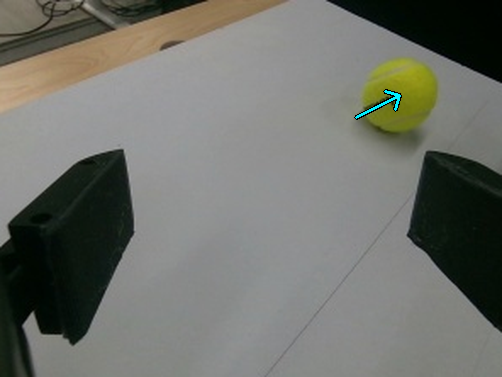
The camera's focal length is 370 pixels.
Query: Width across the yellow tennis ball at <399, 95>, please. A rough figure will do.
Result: around 64 millimetres
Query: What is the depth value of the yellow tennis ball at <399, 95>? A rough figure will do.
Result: around 320 millimetres
